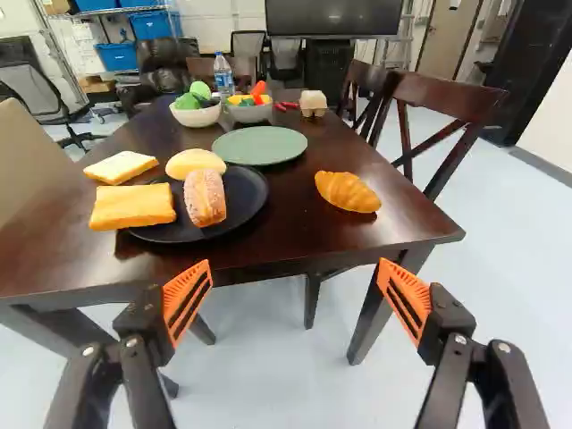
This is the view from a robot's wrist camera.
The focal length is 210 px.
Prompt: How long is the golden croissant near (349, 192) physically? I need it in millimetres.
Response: About 112 mm

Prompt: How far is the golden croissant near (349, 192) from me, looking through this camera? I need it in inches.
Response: About 14.4 in

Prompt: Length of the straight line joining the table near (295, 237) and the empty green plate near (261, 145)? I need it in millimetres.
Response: About 338 mm

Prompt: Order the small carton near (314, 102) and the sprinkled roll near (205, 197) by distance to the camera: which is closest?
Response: The sprinkled roll

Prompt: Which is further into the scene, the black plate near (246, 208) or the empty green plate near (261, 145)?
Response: The empty green plate

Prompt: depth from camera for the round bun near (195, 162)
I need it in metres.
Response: About 0.401 m

